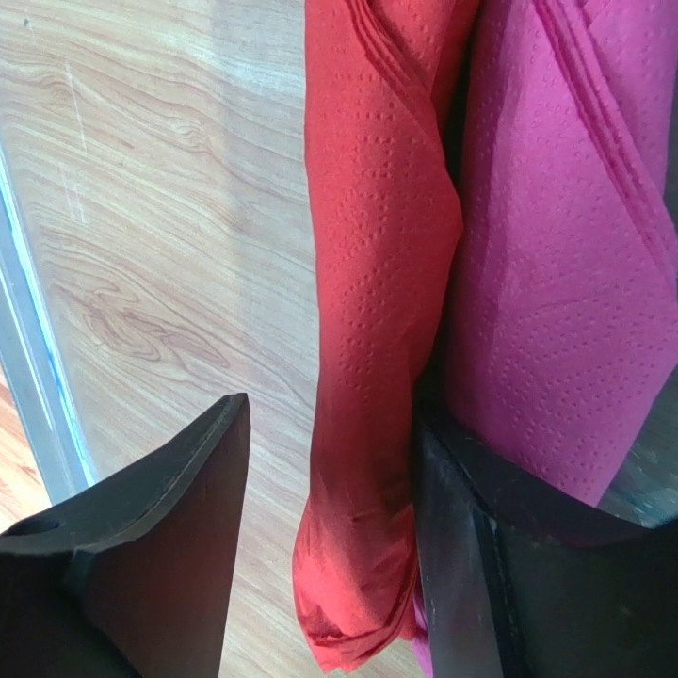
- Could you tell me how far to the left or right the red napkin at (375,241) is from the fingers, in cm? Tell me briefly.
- Around 1 cm to the right.
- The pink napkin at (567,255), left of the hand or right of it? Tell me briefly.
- Hmm, right.
